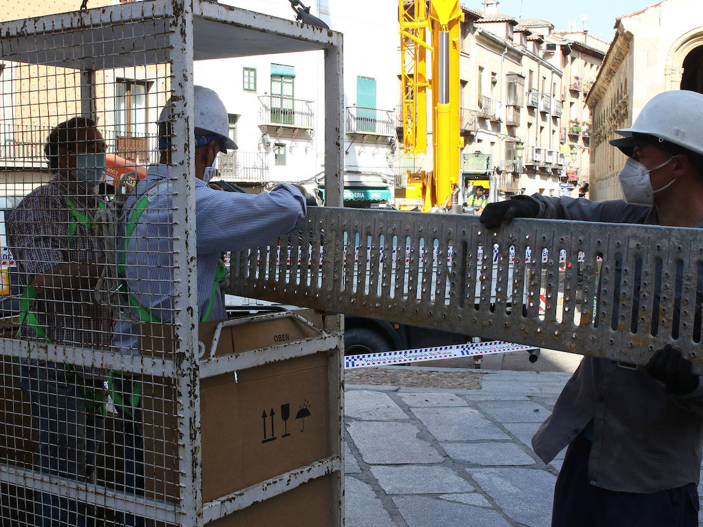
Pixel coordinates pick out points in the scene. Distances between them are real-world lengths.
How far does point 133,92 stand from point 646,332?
2035mm

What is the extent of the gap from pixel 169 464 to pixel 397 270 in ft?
3.11

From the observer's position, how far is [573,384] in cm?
249

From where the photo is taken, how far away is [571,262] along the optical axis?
2.00m

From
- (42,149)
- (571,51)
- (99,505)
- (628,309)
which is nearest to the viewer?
(628,309)

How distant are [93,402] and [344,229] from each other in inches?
43.9

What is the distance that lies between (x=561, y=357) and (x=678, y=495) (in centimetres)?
787

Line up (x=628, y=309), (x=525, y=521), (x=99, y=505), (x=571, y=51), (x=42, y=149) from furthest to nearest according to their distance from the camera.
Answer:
(x=571, y=51), (x=525, y=521), (x=42, y=149), (x=99, y=505), (x=628, y=309)

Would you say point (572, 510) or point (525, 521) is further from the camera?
point (525, 521)

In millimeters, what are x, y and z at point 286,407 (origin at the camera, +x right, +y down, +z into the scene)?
(-234, 516, 2612)

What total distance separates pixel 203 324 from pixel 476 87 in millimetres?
43118

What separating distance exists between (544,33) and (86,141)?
60504 millimetres

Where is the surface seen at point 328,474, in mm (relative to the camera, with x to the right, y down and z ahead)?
(-90, 801, 2778)

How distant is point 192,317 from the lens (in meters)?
2.21

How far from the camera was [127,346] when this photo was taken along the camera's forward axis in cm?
243

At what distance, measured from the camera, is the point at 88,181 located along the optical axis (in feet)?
8.37

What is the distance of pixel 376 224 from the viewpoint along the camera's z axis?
2385 millimetres

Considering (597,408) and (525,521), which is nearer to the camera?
(597,408)

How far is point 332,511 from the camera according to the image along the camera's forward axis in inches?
112

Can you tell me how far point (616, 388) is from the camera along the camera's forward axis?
2.26 m

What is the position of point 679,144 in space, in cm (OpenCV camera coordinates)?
(93, -34, 212)

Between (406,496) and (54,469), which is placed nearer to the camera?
(54,469)

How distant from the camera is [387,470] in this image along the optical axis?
193 inches
